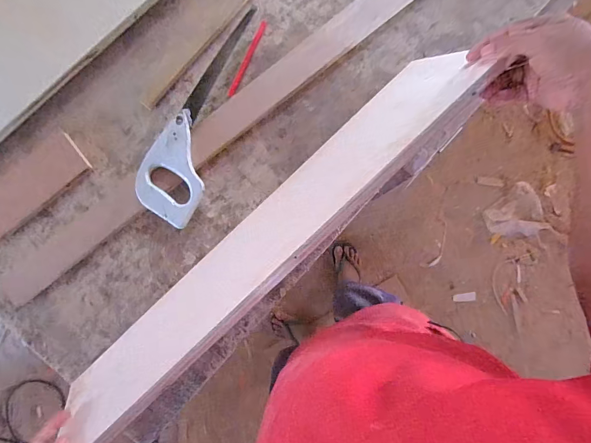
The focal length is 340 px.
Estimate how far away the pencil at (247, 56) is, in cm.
55.3
